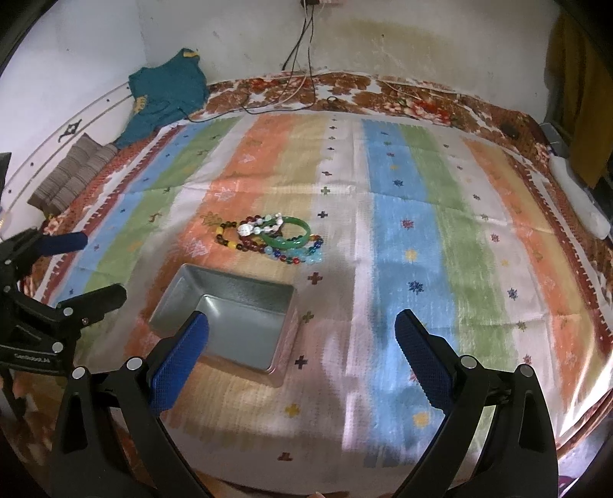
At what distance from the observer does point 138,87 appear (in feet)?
2.398

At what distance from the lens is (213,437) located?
170 millimetres

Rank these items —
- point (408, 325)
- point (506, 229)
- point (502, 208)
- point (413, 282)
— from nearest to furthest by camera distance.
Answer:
point (408, 325) < point (413, 282) < point (506, 229) < point (502, 208)

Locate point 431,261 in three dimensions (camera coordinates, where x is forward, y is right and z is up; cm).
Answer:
(31.7, 18.8, -1.6)

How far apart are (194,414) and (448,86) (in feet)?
4.216

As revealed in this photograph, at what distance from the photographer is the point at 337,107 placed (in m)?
0.691

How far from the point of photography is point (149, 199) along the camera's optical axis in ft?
1.429

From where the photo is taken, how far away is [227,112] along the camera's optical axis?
720mm

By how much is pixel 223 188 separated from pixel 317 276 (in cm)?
27.0

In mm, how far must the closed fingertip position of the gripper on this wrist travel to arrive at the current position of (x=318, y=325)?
143

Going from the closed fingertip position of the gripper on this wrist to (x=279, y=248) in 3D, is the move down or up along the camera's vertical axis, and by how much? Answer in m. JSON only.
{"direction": "up", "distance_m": 0.040}

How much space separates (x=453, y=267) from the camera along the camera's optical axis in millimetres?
306

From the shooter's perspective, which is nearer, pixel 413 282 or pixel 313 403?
pixel 313 403

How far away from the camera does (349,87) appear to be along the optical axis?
753 millimetres

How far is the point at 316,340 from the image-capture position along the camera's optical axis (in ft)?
0.820

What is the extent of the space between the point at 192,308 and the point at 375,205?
319 millimetres

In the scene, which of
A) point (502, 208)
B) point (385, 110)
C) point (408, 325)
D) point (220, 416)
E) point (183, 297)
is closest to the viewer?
point (408, 325)

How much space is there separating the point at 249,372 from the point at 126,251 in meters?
0.341

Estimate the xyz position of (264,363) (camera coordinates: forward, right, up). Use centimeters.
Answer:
(23.6, -4.5, -12.4)

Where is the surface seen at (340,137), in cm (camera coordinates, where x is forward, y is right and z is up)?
(54.3, 8.8, 28.4)

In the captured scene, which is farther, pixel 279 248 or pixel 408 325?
pixel 279 248

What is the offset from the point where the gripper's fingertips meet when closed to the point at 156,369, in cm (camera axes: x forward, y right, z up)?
(-6.6, -5.4, -0.5)

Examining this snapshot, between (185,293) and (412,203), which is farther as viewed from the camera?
(412,203)

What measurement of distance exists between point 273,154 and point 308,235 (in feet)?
0.861

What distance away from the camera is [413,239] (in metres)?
0.341

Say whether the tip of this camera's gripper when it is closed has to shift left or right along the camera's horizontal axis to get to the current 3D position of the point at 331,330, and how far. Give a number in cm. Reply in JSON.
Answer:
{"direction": "right", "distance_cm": 2.8}

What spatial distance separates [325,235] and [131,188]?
51.8cm
